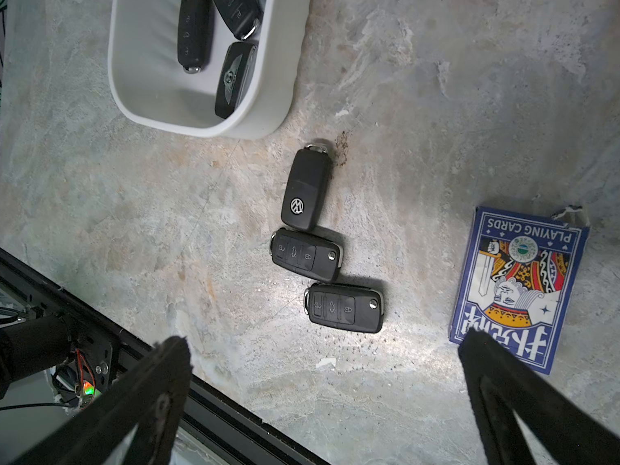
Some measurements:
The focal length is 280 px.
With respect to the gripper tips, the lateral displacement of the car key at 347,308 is seventeen millimetres to the right.
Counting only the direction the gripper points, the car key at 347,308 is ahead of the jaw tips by one hundred eight millimetres.
